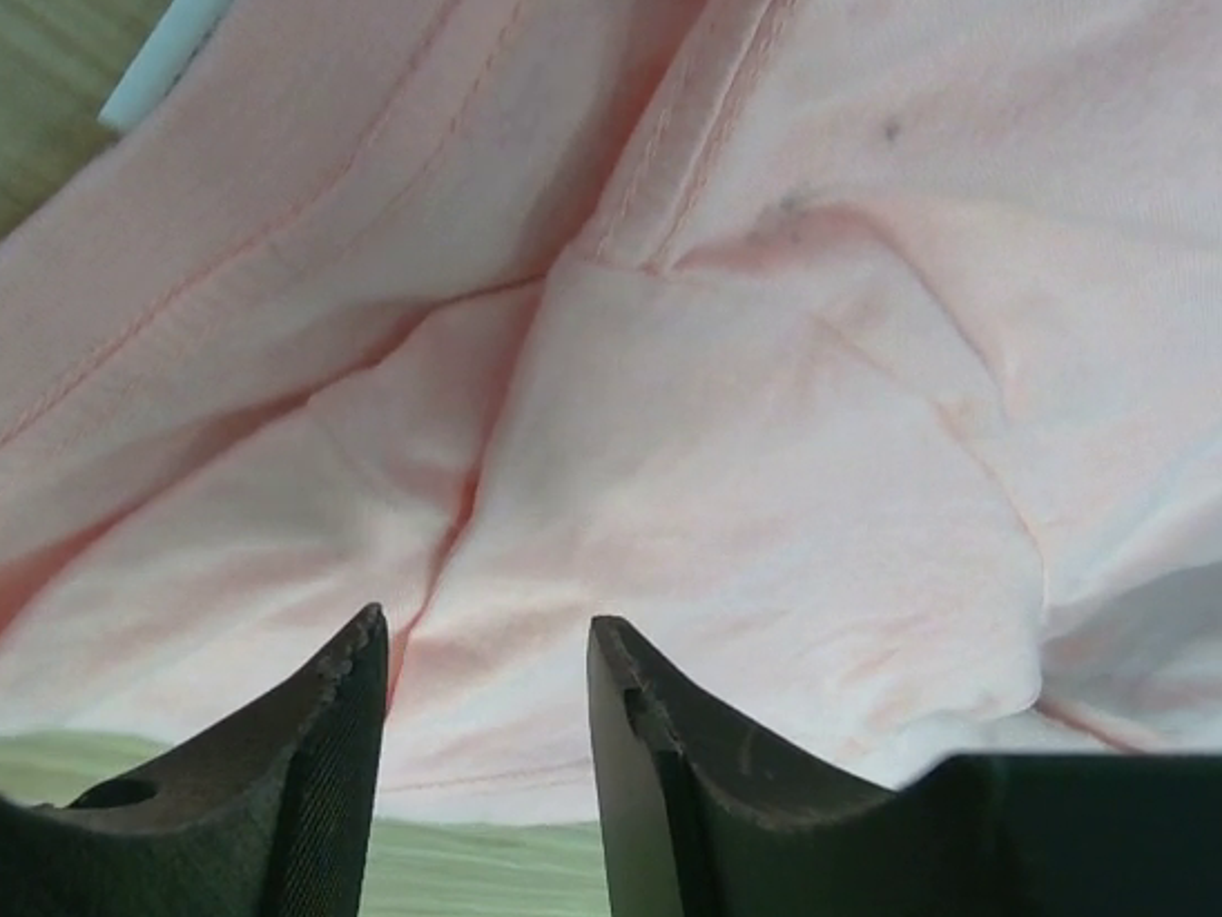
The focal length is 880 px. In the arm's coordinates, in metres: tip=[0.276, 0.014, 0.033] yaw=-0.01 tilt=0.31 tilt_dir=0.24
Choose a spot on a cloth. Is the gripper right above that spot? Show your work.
Cloth: at (770, 322)
Going straight down, the gripper lands at: (472, 569)
Offset right in the picture ≈ 0.046 m
Offset up in the picture ≈ 0.048 m
Picture right, in the arm's axes = (cos(yaw), sin(yaw)) = (cos(-0.01), sin(-0.01)) = (1.000, -0.010)
Picture up, in the arm's axes = (-sin(yaw), cos(yaw)) = (0.010, 1.000)
Move = offset right × picture right + offset up × picture up = 0.046 × (1.000, -0.010) + 0.048 × (0.010, 1.000) = (0.046, 0.048) m
New position = tip + move = (0.276, 0.014) + (0.046, 0.048) = (0.322, 0.062) m
Distance to move = √(0.046² + 0.048²) = 0.066 m
Lined up (within 0.02 m)? 0.066 ≥ 0.02, so no
